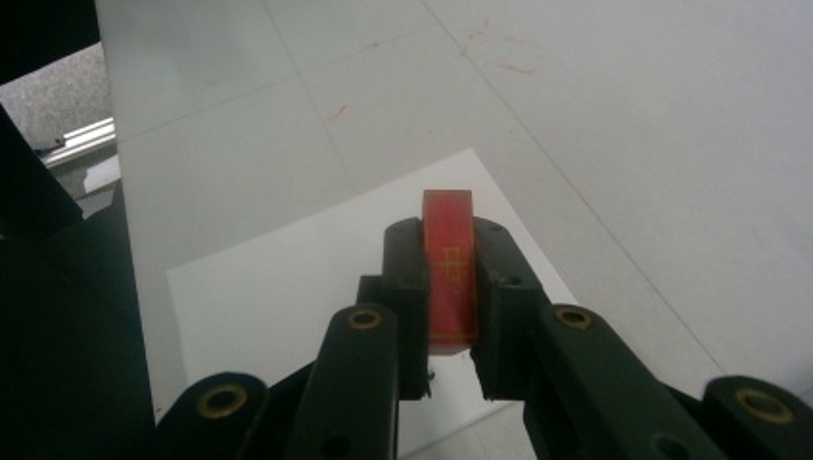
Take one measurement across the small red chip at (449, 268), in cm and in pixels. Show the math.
True size: about 3.6 cm
Endpoints: (447, 189), (453, 352)
Apparent size = sqrt((453 - 447)^2 + (352 - 189)^2) = 163 px
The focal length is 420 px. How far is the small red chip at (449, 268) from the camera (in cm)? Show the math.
Depth = focal length * true size / apparent size = 420 * 3.6 / 163 = 9.3 cm
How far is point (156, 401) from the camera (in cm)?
16.0
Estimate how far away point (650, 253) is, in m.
0.174
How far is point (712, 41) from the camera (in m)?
0.232
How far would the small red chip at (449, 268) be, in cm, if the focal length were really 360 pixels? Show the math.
Depth = focal length * true size / apparent size = 360 * 3.6 / 163 = 8.0 cm
